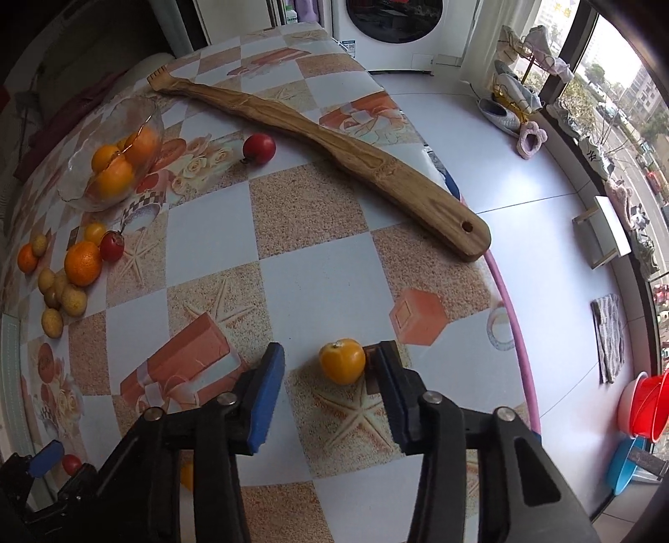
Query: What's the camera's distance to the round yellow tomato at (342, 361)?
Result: Looks like 10.9 centimetres.
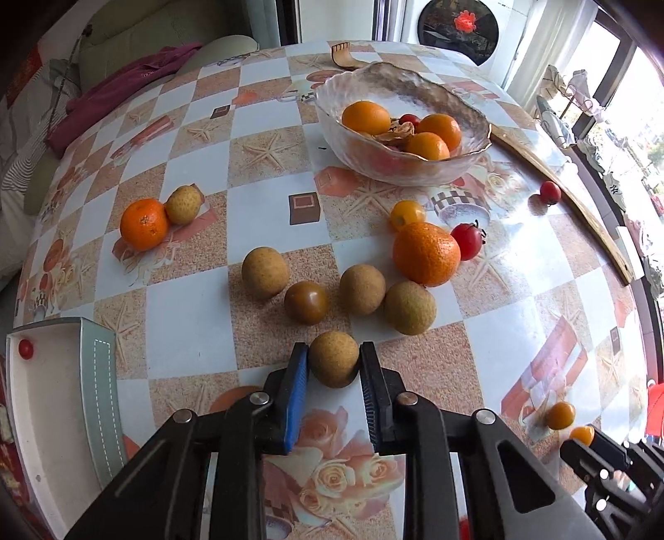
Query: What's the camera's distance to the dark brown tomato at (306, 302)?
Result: Looks like 12.1 centimetres.
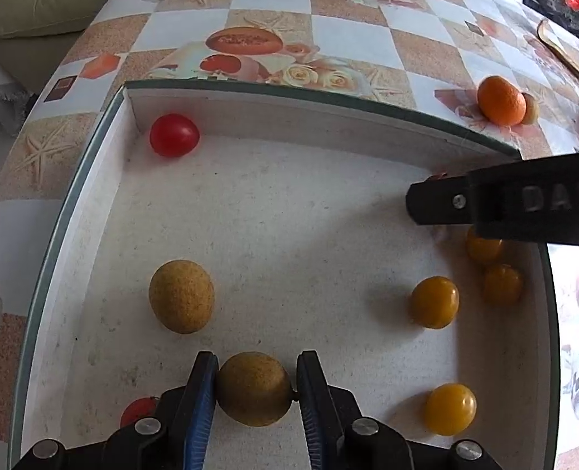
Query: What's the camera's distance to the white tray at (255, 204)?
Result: Looks like 15.5 centimetres.
